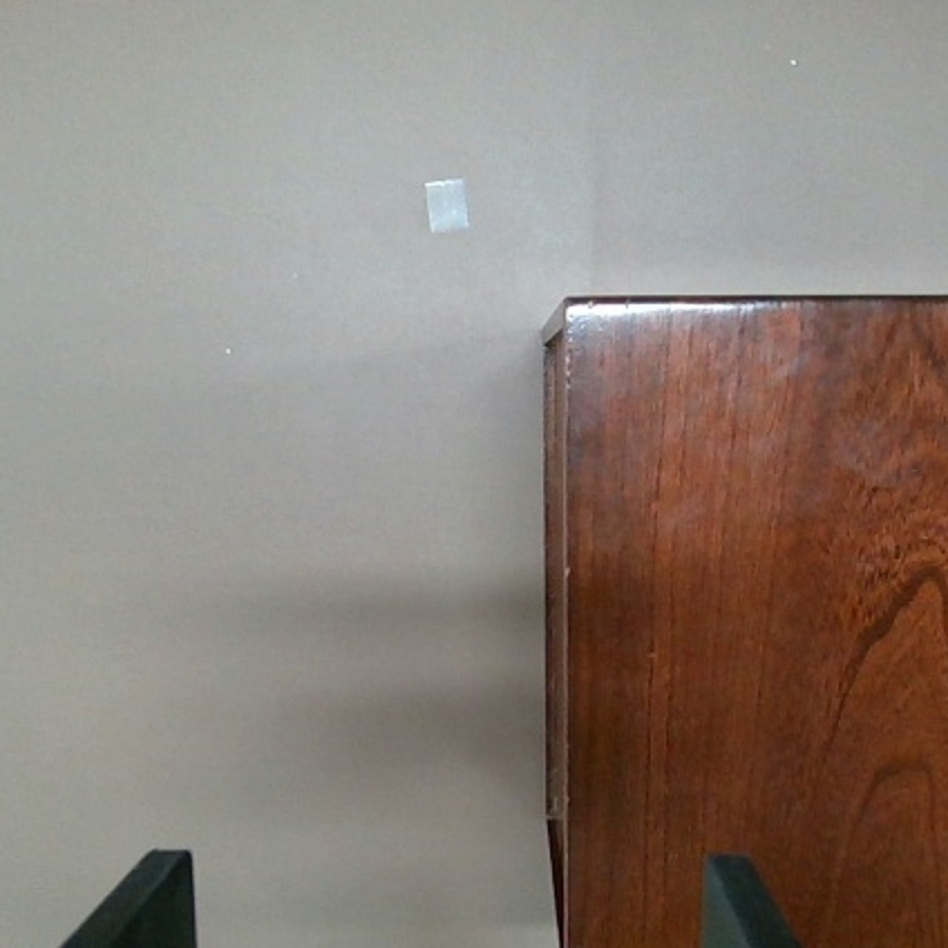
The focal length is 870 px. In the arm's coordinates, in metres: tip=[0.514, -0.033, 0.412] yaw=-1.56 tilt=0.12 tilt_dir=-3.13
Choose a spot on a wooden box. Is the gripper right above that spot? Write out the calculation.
Wooden box: at (848, 524)
Spot straight below the gripper: (489, 509)
Offset right in the image ~ 0.155 m
Offset up in the image ~ 0.025 m
Image right, in the arm's axes = (cos(yaw), sin(yaw)) = (cos(-1.56), sin(-1.56)) = (0.011, -1.000)
Image up, in the arm's axes = (-sin(yaw), cos(yaw)) = (1.000, 0.011)
Move = offset right * image right + offset up * image up = 0.155 * (0.011, -1.000) + 0.025 * (1.000, 0.011) = (0.027, -0.155) m
New position = tip + move = (0.514, -0.033) + (0.027, -0.155) = (0.541, -0.188) m
Length of the move = sqrt(0.027**2 + (-0.155)**2) = 0.157 m
Lined up (within 0.02 m)? 0.157 >= 0.02, so no
